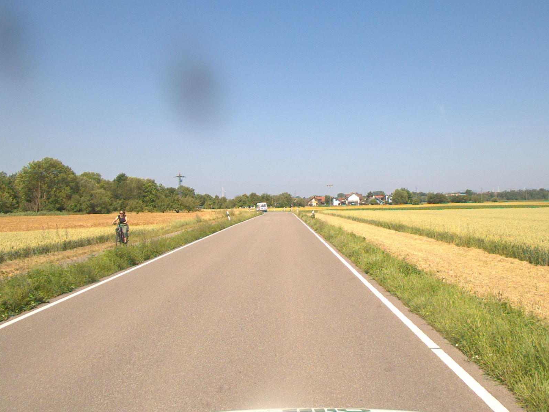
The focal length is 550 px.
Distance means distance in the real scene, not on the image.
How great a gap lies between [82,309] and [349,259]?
871 cm

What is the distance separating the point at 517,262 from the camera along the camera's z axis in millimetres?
17656

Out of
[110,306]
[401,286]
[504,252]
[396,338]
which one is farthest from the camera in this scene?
[504,252]

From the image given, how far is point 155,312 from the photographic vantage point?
320 inches

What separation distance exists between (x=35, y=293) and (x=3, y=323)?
1.62m

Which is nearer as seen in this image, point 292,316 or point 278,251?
point 292,316

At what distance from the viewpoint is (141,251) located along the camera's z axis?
16.4 metres

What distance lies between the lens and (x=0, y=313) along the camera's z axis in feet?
26.7

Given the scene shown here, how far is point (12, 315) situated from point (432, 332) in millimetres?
6066

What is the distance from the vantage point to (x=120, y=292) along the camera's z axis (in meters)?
10.2

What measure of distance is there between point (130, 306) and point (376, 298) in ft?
12.8

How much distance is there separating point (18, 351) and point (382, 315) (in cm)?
457

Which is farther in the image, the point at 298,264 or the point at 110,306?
the point at 298,264

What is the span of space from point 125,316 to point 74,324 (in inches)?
27.1

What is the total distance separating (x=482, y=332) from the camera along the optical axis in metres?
5.82

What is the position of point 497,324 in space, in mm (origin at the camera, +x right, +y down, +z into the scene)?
(2321, 1179, 5697)

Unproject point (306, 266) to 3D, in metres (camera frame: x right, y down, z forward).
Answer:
(0.79, 1.42, 13.54)

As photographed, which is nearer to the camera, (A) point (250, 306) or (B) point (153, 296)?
(A) point (250, 306)

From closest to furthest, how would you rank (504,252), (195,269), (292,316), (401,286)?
(292,316) < (401,286) < (195,269) < (504,252)

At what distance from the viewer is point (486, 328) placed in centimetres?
591

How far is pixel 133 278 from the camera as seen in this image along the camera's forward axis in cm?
1227

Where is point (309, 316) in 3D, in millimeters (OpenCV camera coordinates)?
(479, 1442, 7615)

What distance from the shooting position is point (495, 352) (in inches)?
209
